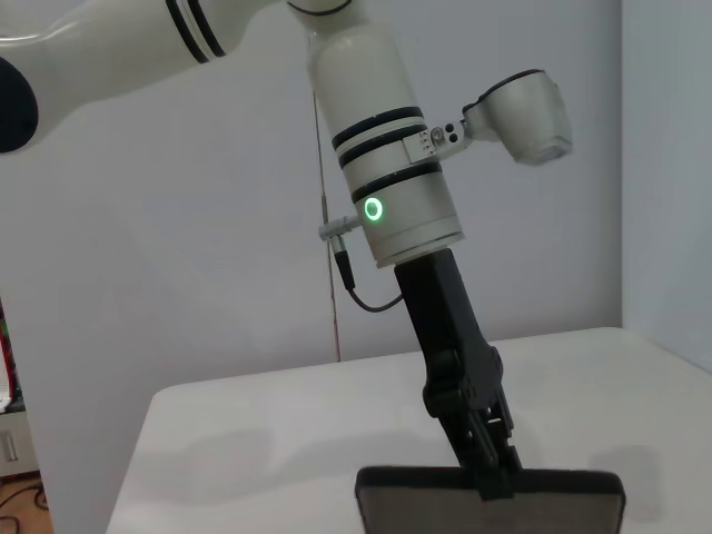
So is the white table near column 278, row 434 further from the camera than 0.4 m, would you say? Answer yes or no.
Yes

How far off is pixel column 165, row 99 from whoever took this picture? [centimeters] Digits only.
71

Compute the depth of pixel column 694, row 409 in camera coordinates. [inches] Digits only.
25

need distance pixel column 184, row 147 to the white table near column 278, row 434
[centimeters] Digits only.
32

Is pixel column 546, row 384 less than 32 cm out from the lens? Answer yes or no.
No

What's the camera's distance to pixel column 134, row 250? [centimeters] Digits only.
75

